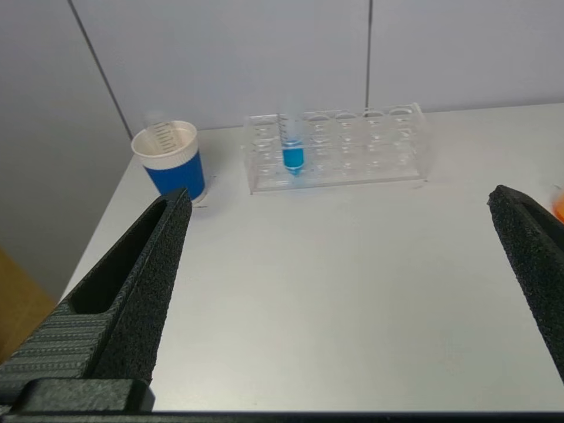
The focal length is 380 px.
Q1. Tell me how far into the scene the surface at 561,389 sits, measured from the camera. Use cm.
A1. 30.2 centimetres

Q2. For this image, determine the depth of the surface at 249,97. Use cm.
A2. 62.2 centimetres

Q3. What's the depth to the surface at 141,32 in cm?
A3. 55.8 centimetres

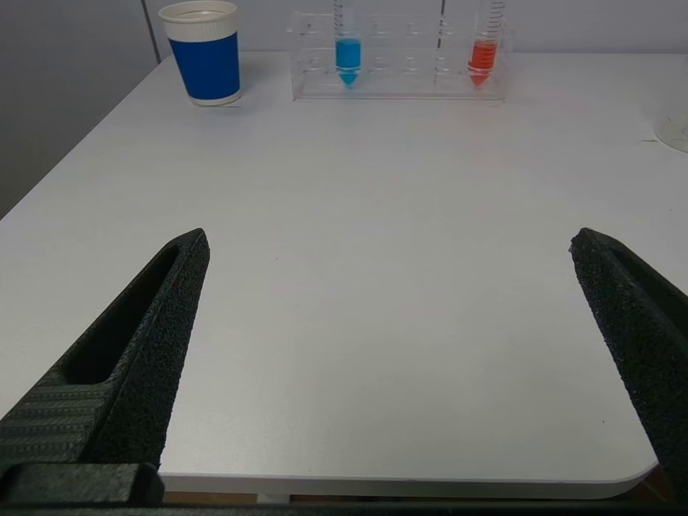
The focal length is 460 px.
Q4. Tell me how far into the scene the surface at 547,206 sits, measured from the camera. Use cm.
A4. 36.3 centimetres

Q5. For this image, determine the depth of the surface at 669,115. Use cm.
A5. 45.0 centimetres

Q6. What's the depth to the surface at 120,114 in cm?
A6. 50.9 centimetres

